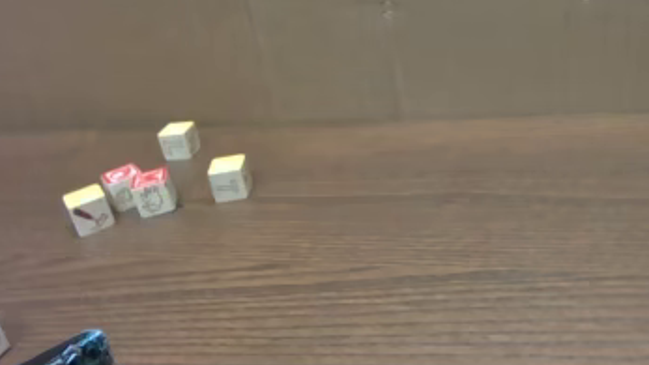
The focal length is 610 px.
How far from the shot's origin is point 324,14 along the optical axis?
2.045 ft

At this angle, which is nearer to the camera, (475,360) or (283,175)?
(475,360)

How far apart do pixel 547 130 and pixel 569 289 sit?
9.39 inches

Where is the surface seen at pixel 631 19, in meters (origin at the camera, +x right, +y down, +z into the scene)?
(0.283, -0.150, 0.520)

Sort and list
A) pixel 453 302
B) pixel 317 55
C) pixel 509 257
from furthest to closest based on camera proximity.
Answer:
pixel 317 55 → pixel 509 257 → pixel 453 302

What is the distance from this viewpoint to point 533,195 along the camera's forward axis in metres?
0.466

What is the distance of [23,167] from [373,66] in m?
0.410

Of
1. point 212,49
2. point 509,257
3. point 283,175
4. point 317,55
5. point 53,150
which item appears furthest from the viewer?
point 53,150

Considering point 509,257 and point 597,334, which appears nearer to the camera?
point 597,334

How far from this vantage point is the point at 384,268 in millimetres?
427

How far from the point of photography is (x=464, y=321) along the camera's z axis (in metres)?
0.365

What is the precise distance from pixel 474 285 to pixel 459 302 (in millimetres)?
19

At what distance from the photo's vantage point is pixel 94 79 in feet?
2.570

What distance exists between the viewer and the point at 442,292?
39.1 cm

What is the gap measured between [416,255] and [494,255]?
55 mm

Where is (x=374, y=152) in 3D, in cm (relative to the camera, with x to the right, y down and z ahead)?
(5.1, -2.9, 59.0)

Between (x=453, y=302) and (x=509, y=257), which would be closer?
(x=453, y=302)

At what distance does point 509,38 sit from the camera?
569mm

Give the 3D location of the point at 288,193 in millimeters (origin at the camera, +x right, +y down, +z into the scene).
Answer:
(-29, 9, 549)

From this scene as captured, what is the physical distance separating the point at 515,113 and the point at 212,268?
1.107ft

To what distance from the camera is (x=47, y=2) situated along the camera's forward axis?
29.48 inches

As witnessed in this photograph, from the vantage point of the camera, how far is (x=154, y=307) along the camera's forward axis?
0.441m

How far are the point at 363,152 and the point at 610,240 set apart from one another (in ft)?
0.854
